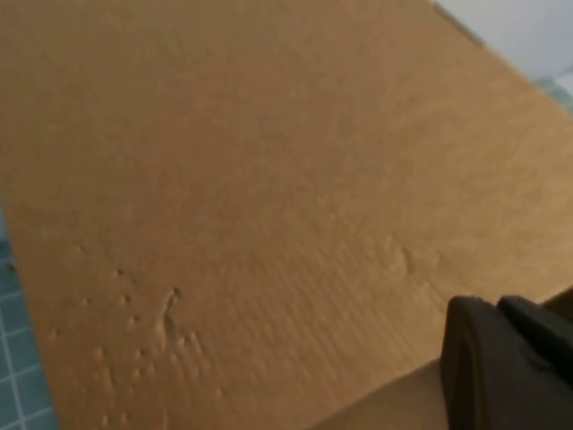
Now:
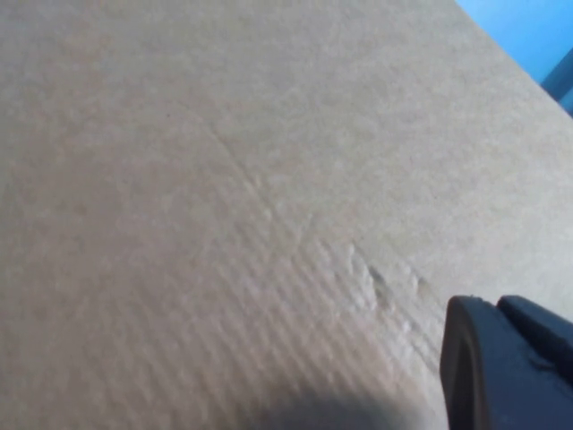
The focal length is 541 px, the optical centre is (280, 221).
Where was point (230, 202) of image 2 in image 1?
[308, 210]
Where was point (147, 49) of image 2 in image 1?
[258, 120]
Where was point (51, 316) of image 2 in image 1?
[207, 270]
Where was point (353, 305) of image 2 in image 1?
[387, 271]
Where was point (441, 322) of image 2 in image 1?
[454, 284]
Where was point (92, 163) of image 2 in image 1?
[226, 191]
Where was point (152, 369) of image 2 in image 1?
[260, 299]
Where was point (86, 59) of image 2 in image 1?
[222, 131]
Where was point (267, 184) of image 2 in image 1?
[332, 199]
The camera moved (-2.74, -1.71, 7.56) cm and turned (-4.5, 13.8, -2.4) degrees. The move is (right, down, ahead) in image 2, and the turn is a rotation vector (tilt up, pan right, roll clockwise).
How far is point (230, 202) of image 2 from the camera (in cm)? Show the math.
Same point in image 1: (308, 210)
Lens distortion: small
With the camera's turn undone = (308, 210) rotated by (4.5, -13.8, 2.4) degrees = (178, 165)
Shift in x = 178 - 230 = -52 px
Pixels from centre = 178 - 280 = -102 px
Depth = (focal length * move right - pixels from centre * move ahead) / shift = (541 * (-2.74) - (-102) * 7.56) / (-52) = (-1482.34 - (-771.12)) / (-52) = -711.22 / (-52) = 13.7 cm
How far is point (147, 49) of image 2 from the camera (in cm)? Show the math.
Same point in image 1: (258, 120)
Lens distortion: small
With the camera's turn undone = (258, 120) rotated by (4.5, -13.8, 2.4) degrees = (127, 66)
Shift in x = 127 - 147 = -20 px
Pixels from centre = 127 - 280 = -153 px
Depth = (focal length * move right - pixels from centre * move ahead) / shift = (541 * (-2.74) - (-153) * 7.56) / (-20) = (-1482.34 - (-1156.68)) / (-20) = -325.66 / (-20) = 16.3 cm
